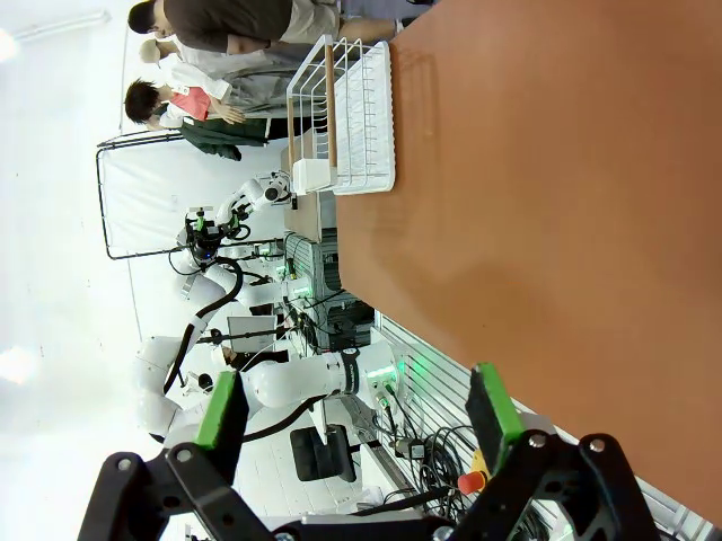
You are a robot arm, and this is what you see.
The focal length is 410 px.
Find the depth of the table near (543, 193). Report lengths in m.
0.43

Is pixel (34, 320) nearer the camera than pixel (678, 486), or is it the reverse?
pixel (678, 486)

I'd like the distance from the camera to pixel (91, 178). Report lengths in m.
3.21

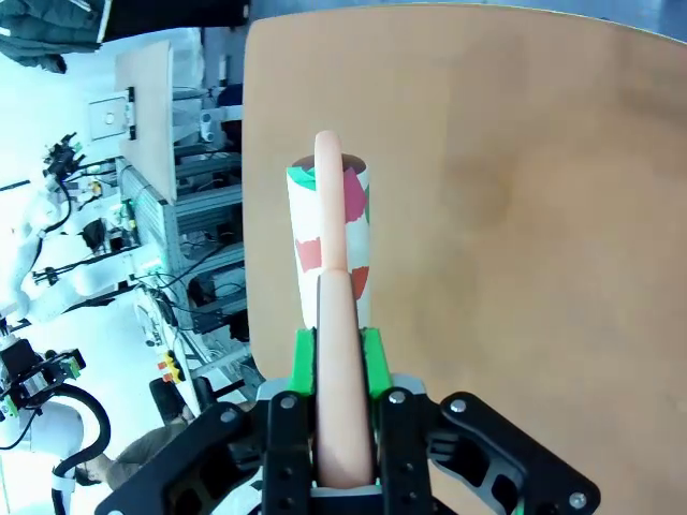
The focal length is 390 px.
Find the depth of the white lint roller near (330, 230). Report lengths in m.
0.18

Is pixel (604, 100) nearer the camera than pixel (467, 114), or is it the reverse?
pixel (604, 100)

I'd like the distance from the camera to pixel (330, 218). Report lengths in m.
0.18

